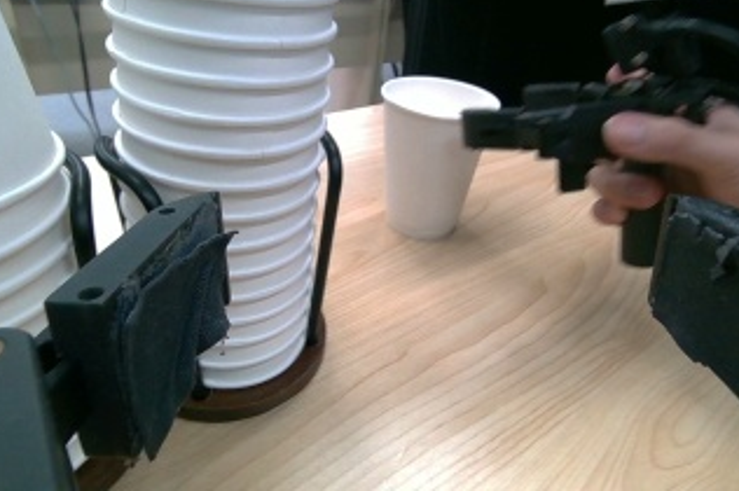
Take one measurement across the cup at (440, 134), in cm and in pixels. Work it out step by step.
Physical size ≈ 12.8 cm
Edges: (440, 78), (440, 237)
Apparent size = 237 − 78 = 159 px
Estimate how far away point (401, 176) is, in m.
0.383
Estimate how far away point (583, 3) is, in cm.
119.1
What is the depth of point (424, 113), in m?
0.343
